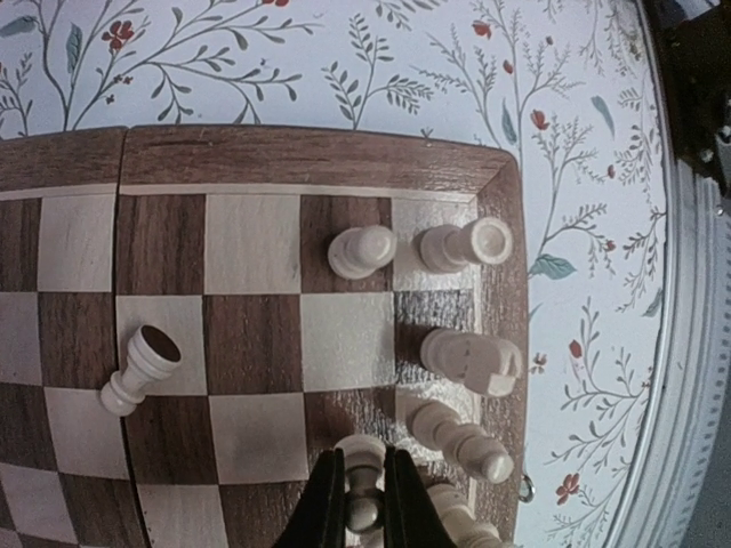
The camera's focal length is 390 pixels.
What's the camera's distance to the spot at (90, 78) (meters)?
About 0.123 meters.
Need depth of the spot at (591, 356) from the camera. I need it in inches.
About 6.9 inches from the camera.
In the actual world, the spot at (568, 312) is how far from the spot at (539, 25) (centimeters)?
They're about 16.6 centimeters apart.
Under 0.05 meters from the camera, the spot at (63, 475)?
No
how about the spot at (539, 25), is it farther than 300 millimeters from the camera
No
